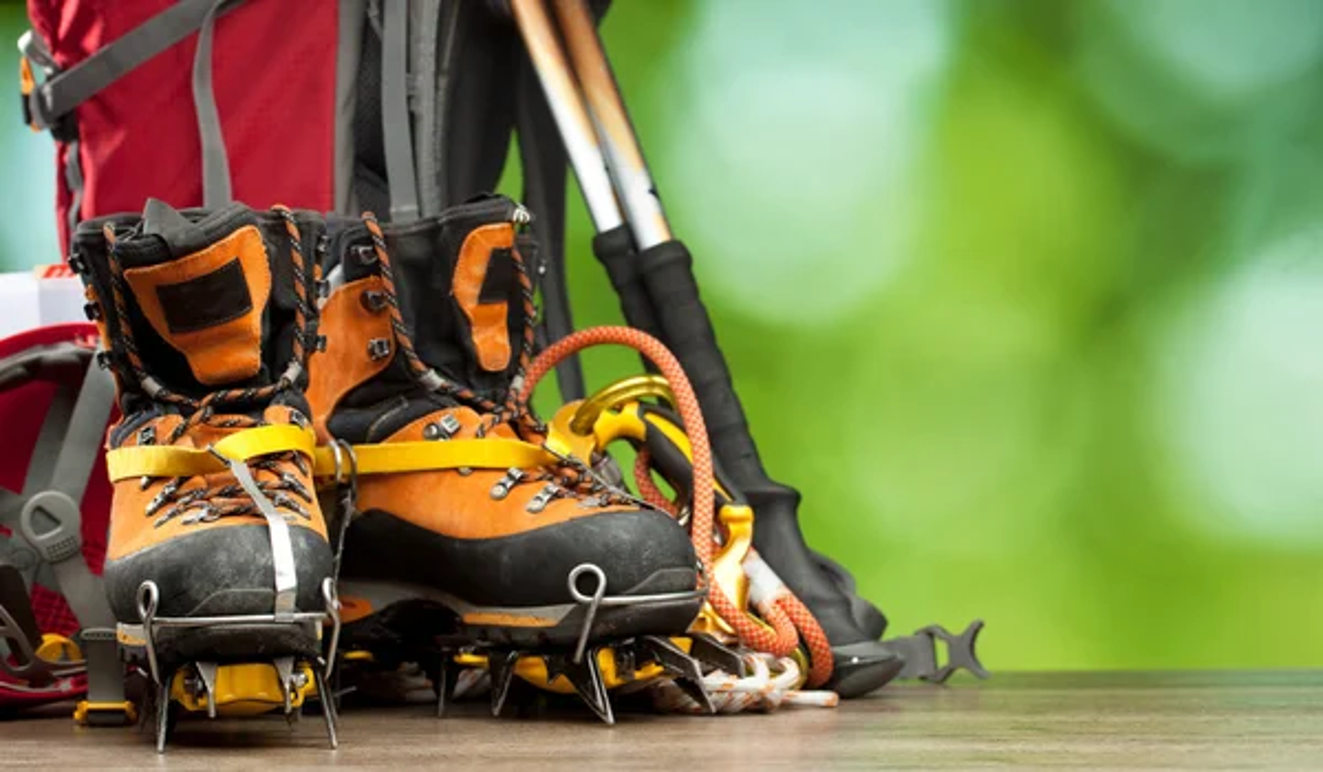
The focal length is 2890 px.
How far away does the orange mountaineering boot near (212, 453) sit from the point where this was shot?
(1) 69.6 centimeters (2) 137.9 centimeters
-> (2) 137.9 centimeters
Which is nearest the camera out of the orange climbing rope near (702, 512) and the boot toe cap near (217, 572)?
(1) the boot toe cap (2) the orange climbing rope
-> (1) the boot toe cap
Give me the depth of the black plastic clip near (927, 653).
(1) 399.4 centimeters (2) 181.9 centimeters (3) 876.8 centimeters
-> (2) 181.9 centimeters
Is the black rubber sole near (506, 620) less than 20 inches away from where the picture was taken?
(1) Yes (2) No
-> (2) No
